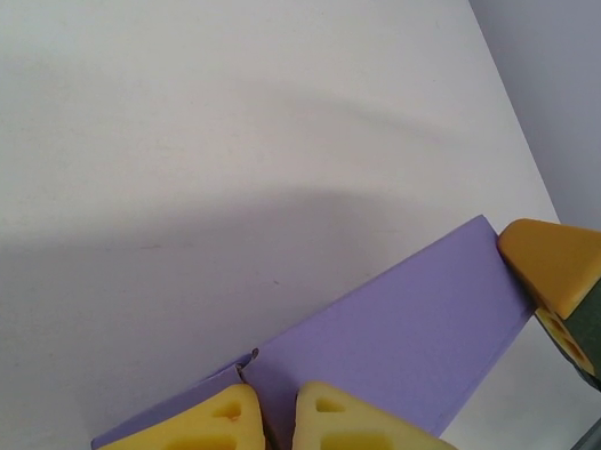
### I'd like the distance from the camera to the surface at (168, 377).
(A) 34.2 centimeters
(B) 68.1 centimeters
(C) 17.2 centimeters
(C)

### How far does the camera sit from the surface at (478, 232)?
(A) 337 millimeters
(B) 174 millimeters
(B)

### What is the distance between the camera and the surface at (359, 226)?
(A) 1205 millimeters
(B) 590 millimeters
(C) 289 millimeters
(C)

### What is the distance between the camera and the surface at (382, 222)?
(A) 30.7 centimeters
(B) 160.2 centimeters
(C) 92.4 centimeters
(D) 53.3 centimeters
(A)

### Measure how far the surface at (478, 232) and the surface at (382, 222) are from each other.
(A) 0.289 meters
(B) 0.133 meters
(B)

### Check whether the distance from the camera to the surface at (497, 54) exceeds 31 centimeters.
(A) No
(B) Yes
(B)

